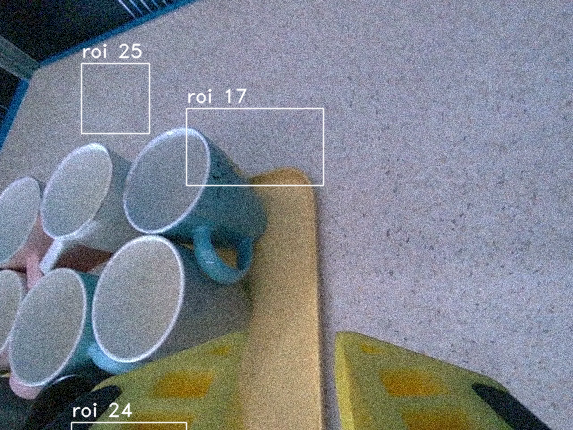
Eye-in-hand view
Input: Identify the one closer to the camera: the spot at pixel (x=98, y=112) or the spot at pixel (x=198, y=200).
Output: the spot at pixel (x=198, y=200)
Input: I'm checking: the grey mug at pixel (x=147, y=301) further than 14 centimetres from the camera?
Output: yes
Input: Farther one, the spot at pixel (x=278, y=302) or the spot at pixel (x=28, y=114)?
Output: the spot at pixel (x=28, y=114)
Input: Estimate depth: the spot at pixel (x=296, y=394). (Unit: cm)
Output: 25.7 centimetres
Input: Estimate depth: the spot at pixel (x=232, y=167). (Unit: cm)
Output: 26.2 centimetres
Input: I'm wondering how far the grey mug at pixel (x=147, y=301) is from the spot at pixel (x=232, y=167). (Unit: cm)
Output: 12.1 centimetres
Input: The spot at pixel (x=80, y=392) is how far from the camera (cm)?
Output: 23.4 centimetres
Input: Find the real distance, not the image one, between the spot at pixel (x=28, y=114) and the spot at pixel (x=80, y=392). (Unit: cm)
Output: 62.7 centimetres
